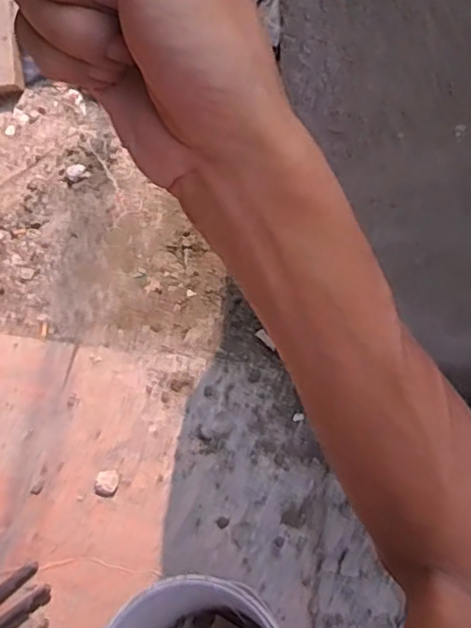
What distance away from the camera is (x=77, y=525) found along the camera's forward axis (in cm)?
82.7

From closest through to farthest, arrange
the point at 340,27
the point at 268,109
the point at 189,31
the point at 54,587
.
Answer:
the point at 189,31
the point at 268,109
the point at 340,27
the point at 54,587

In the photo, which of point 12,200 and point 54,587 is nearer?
point 54,587

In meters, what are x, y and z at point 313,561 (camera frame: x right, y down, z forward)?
(0.094, 0.301, 0.789)

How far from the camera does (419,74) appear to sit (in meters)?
0.48

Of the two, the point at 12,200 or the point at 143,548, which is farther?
the point at 12,200

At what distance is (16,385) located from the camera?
96.1cm

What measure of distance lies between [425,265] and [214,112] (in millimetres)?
516

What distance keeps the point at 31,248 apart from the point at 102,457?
0.41 m

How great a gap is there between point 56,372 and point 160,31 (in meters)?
0.84

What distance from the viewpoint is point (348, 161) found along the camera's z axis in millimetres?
567

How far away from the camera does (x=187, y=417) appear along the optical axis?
0.91 meters

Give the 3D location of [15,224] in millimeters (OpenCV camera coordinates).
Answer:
(-395, -162, 1097)

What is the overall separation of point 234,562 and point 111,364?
343mm

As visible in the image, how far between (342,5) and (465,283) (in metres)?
0.36

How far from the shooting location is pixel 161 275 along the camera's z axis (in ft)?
3.36

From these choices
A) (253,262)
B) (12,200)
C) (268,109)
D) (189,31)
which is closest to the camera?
(189,31)

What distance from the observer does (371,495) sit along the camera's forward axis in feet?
1.10

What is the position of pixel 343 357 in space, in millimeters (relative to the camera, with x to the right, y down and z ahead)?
(47, 18, 278)

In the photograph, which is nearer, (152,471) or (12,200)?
(152,471)

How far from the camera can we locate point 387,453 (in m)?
0.31

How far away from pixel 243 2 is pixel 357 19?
293mm

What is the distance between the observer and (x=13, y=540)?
0.82 m
